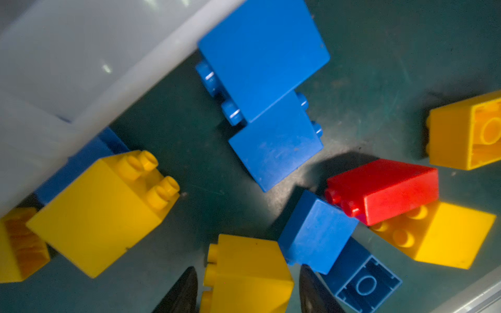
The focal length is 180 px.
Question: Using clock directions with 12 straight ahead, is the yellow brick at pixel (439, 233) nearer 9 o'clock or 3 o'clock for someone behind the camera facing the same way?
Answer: 3 o'clock

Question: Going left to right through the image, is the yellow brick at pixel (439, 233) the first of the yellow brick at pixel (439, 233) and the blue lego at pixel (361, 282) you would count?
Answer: no

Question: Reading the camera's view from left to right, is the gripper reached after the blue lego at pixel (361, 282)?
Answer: no

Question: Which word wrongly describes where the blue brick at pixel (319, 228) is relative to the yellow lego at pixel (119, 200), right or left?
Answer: left

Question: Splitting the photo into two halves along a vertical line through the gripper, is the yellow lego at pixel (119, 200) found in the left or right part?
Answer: left

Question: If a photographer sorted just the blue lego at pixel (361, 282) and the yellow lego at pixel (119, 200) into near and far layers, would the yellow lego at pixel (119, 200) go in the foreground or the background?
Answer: the foreground

